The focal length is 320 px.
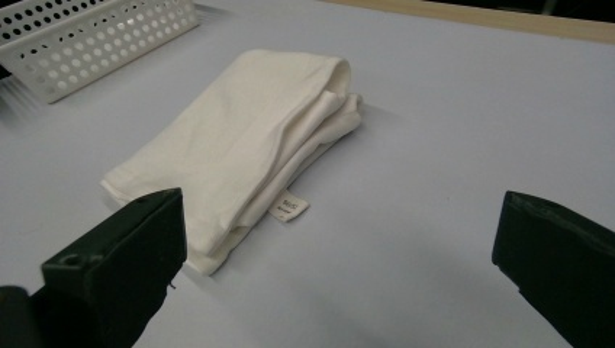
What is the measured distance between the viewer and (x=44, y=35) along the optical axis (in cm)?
34.6

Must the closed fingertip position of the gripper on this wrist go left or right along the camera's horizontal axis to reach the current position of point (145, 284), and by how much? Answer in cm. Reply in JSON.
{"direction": "left", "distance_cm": 4.5}

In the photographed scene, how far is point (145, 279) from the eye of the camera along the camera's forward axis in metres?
0.069

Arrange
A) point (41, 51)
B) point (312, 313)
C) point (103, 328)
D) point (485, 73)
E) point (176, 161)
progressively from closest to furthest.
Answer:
point (103, 328)
point (312, 313)
point (176, 161)
point (485, 73)
point (41, 51)

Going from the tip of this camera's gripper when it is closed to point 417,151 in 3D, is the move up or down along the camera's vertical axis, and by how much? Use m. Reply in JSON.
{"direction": "up", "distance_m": 0.026}

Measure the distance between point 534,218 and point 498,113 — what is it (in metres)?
0.205

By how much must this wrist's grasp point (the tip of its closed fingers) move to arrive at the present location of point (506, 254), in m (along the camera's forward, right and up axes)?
(-0.030, 0.044, -0.013)

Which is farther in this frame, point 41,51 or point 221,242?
point 41,51

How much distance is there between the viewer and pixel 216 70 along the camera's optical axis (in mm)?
371

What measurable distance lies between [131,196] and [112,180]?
0.084 feet

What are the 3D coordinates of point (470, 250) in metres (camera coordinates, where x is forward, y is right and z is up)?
(0.179, 0.094, -0.043)

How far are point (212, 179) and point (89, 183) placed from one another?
13.7 cm

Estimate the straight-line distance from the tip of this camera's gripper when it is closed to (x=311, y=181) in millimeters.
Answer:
121

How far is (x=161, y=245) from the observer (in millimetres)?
75

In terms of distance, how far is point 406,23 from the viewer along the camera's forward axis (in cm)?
36.4

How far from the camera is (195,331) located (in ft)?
0.578

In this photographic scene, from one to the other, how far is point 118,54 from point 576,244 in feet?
1.621

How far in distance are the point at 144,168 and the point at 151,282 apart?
19.8cm

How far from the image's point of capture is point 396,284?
17.4cm

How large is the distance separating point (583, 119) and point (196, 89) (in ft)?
1.151

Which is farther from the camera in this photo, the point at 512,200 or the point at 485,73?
the point at 485,73

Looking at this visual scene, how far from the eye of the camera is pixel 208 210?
204 millimetres

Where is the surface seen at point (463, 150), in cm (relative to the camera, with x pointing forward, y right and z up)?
(22.8, 11.4, 1.8)

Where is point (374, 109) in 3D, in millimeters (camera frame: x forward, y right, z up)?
(275, 60, 57)

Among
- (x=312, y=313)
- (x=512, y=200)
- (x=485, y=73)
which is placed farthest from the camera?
(x=485, y=73)

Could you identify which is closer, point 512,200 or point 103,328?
point 103,328

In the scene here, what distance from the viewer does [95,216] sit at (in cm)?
24.7
